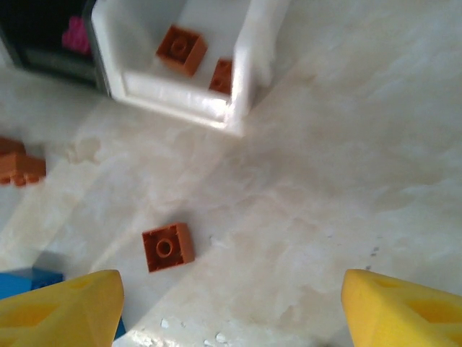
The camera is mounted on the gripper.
Is the measured width of the orange-brown lego at <182, 50> below 5.8 centimeters? (yes/no) yes
Express, in the camera's frame, the shift needed to bring the white bin at <132, 64> to the location of the orange-brown lego at <182, 50>: left/right, up/down, forward/back. I need it in centimetres. right 4.1 centimeters, up 1.2 centimeters, forward 0.1 centimeters
Someone wants to drag the black container at <32, 24> to the orange-brown lego at <182, 50>. Do they drag it right or left in the picture? right
If the robot picked up the orange lego at <22, 169>, would it need to carry it left or right to reach the white bin at <132, 64>? right
With respect to the orange lego at <22, 169>, does the white bin at <132, 64> appear down or up in the frame? up
With the black container at <32, 24> as the reference, is the orange lego at <22, 169> down or up on screen? down
